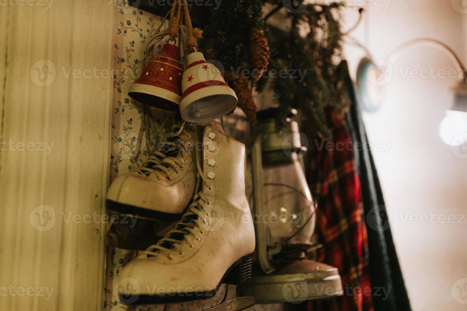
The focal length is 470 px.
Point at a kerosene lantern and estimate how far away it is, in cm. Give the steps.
Location: (284, 219)
Edges: (271, 108), (294, 302)
Size in pixels = √((294 − 271)² + (302 − 108)²) = 195 px
Actual size ≈ 29.6 cm
Depth = focal length × actual size / size in pixels = 470 × 29.6 / 195 = 71.3 cm
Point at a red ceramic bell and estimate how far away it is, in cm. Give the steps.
Location: (160, 80)
Edges: (150, 105), (174, 45)
Size in pixels = √((174 − 150)² + (105 − 45)²) = 65 px
Actual size ≈ 7.5 cm
Depth = focal length × actual size / size in pixels = 470 × 7.5 / 65 = 54.2 cm
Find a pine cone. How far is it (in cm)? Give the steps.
Location: (243, 95)
Edges: (229, 71), (256, 122)
Size in pixels = √((256 − 229)² + (122 − 71)²) = 58 px
Actual size ≈ 7.6 cm
Depth = focal length × actual size / size in pixels = 470 × 7.6 / 58 = 61.6 cm
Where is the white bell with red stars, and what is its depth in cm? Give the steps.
Location: (204, 91)
Edges: (194, 53), (212, 119)
Size in pixels = √((212 − 194)² + (119 − 53)²) = 68 px
Actual size ≈ 7.8 cm
Depth = focal length × actual size / size in pixels = 470 × 7.8 / 68 = 53.9 cm
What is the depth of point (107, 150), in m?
0.554
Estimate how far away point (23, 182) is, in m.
0.518
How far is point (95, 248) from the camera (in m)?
0.533
